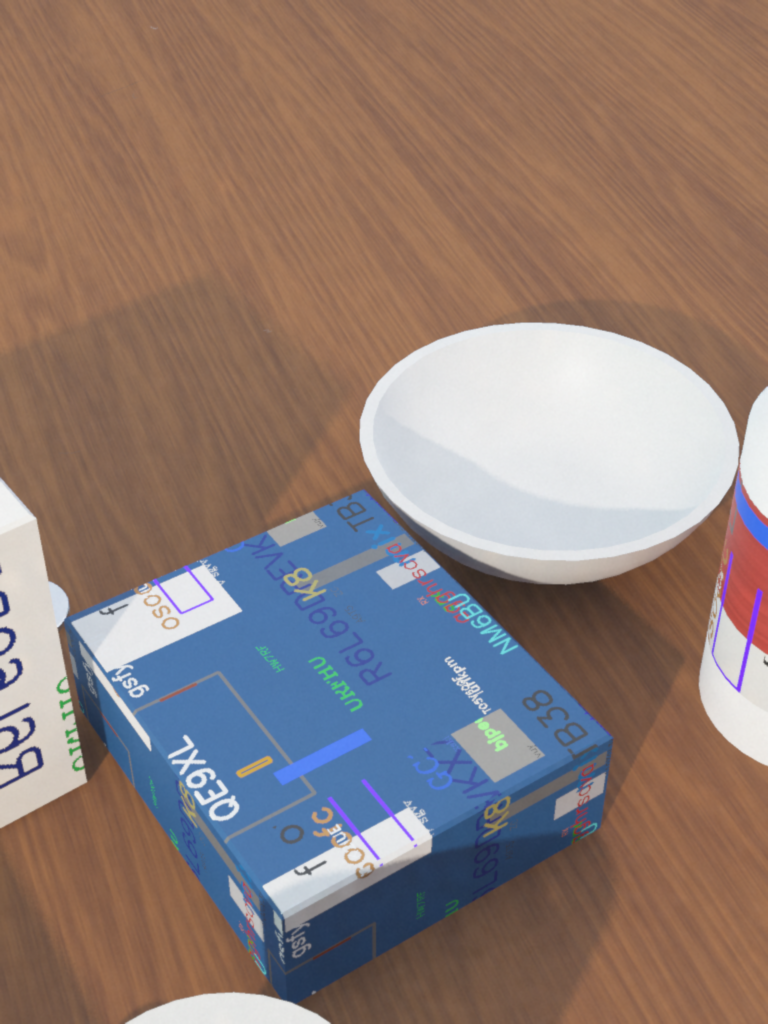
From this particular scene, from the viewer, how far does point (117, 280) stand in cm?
46.7

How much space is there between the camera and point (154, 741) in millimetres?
300

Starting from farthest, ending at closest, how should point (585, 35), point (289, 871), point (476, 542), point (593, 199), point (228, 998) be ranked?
point (585, 35) → point (593, 199) → point (476, 542) → point (289, 871) → point (228, 998)

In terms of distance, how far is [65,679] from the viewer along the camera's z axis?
1.006 feet

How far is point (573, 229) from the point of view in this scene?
19.22 inches

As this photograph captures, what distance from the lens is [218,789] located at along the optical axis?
291 millimetres

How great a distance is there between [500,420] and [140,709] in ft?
0.457

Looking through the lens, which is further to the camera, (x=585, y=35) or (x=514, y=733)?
(x=585, y=35)

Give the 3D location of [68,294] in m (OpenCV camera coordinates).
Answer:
(-0.091, -0.063, 0.462)

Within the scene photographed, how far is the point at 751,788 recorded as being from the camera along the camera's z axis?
0.327m

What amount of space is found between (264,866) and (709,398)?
16.8cm

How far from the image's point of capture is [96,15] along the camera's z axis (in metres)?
0.601

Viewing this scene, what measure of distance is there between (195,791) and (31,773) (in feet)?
0.143

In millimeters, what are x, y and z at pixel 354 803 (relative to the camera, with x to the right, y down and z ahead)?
(-5, 52, 288)

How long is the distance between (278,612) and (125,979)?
77 mm

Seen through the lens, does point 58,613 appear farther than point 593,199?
No

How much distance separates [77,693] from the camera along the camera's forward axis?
339 mm
